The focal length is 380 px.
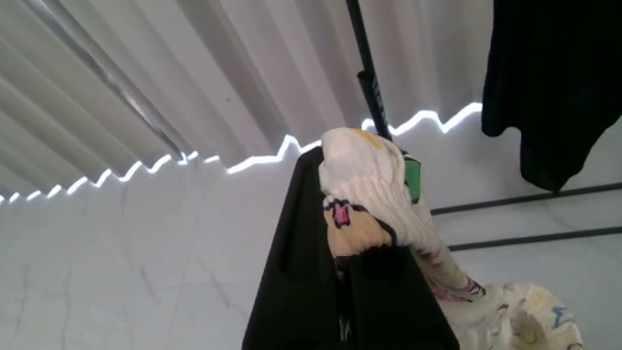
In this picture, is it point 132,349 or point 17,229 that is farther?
point 17,229

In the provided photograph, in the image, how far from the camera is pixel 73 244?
1.713 metres

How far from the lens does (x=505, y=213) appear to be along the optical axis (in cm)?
124.4

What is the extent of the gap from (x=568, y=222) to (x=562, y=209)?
0.044 m

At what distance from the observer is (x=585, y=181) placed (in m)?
1.218

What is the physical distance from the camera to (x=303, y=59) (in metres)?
1.300

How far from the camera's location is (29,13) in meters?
1.209

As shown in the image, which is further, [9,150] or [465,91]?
[9,150]

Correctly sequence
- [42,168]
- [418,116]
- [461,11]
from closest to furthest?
[461,11], [418,116], [42,168]

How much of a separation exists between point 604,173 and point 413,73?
26.37 inches

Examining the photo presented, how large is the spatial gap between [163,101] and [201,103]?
0.166 metres

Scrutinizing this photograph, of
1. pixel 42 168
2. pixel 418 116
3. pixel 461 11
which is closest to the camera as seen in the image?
pixel 461 11

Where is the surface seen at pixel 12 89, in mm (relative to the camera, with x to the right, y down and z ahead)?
(-1197, -342, 1453)

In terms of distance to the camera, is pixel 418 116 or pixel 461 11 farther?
pixel 418 116

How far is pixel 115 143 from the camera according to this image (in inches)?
68.16

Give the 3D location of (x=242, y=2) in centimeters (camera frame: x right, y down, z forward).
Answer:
(-20.8, -52.4, 113.9)

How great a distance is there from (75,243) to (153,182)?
1.474ft

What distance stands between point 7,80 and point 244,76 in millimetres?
950

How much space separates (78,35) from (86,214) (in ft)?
2.897

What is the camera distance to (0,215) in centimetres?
196.5

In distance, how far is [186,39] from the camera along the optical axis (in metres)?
1.216

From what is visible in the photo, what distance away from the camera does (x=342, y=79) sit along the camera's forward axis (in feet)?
4.576

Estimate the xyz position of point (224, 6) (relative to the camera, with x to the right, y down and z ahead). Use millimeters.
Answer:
(-264, -518, 1147)
